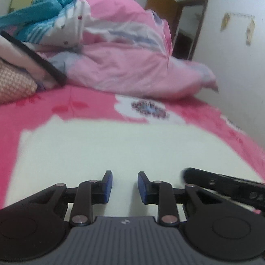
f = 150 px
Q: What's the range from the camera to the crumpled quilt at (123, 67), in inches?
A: 22 inches
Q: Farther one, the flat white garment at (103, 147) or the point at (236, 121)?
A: The point at (236, 121)
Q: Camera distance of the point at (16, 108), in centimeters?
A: 29 centimeters
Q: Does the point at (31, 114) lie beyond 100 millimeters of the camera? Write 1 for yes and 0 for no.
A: 1
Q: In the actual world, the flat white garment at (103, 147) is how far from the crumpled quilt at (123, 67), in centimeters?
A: 46 centimeters
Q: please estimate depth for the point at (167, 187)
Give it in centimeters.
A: 9 centimeters
